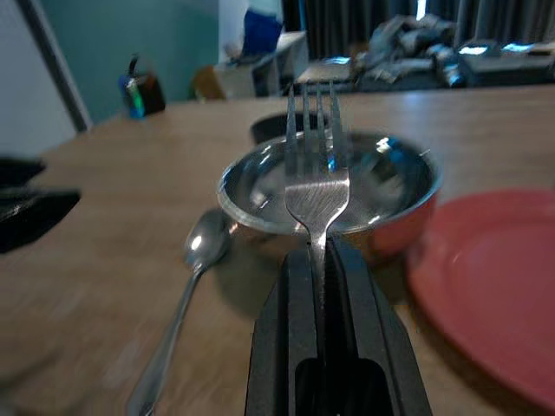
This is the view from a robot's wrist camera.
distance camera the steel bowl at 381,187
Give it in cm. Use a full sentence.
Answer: The steel bowl at 381,187 is at a depth of 28.3 cm.
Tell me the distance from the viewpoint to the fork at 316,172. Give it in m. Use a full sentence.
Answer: The z-distance from the camera to the fork at 316,172 is 0.143 m.
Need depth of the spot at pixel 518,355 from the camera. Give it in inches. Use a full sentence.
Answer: The spot at pixel 518,355 has a depth from the camera of 7.1 in.
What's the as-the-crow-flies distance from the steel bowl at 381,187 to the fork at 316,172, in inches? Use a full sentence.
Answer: The vector from the steel bowl at 381,187 to the fork at 316,172 has a length of 6.1 in.
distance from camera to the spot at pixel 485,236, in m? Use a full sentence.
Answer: Looking through the camera, the spot at pixel 485,236 is about 0.257 m away.
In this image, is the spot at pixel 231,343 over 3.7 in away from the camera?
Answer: yes
